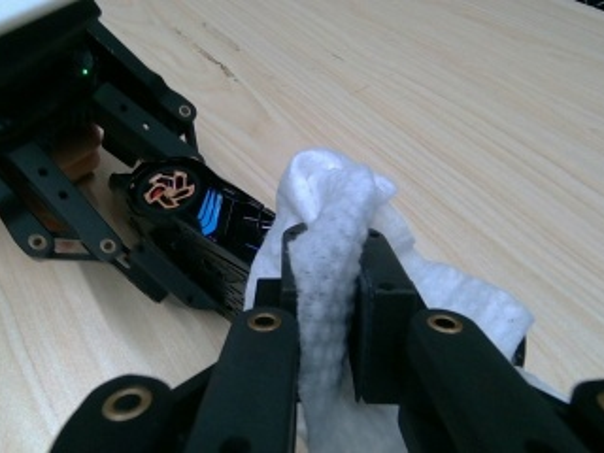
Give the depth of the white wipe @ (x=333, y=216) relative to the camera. Roughly 0.093 m from the viewpoint.
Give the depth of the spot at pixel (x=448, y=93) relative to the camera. Roughly 0.292 m from the viewpoint.
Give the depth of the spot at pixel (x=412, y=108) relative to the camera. Roughly 0.280 m from the viewpoint.
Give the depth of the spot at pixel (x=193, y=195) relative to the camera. Roughly 0.135 m from the viewpoint.
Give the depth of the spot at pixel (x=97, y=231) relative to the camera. Roughly 0.146 m from the viewpoint.
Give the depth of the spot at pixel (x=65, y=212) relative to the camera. Roughly 0.142 m from the viewpoint.
